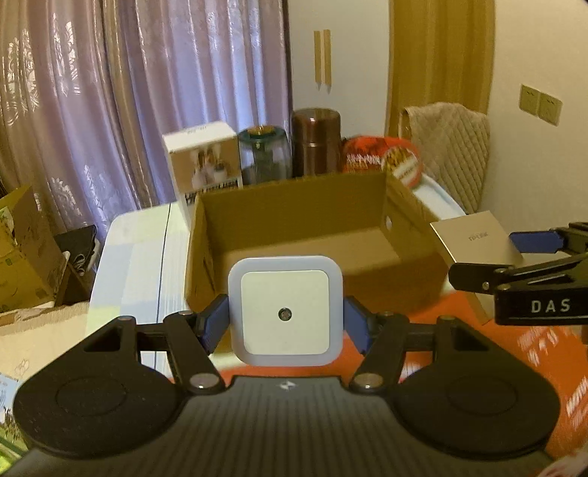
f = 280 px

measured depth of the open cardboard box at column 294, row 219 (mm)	484
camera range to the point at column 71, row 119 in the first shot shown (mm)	965
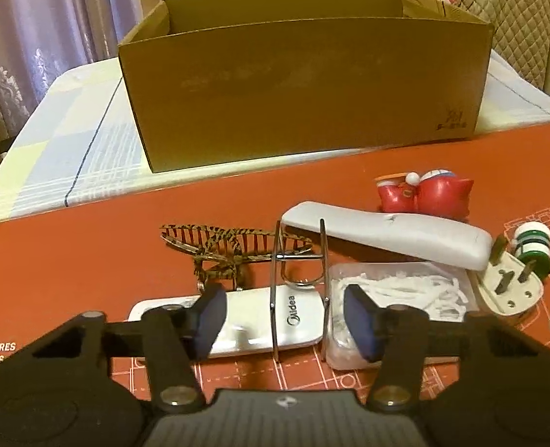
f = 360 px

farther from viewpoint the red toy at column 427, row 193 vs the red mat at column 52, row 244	red mat
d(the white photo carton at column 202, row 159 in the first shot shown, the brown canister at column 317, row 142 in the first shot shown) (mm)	235
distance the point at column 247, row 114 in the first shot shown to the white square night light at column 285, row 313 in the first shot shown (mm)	1363
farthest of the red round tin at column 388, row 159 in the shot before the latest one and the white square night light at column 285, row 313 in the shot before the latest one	red round tin
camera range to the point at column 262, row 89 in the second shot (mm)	280
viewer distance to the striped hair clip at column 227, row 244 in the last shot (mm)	247
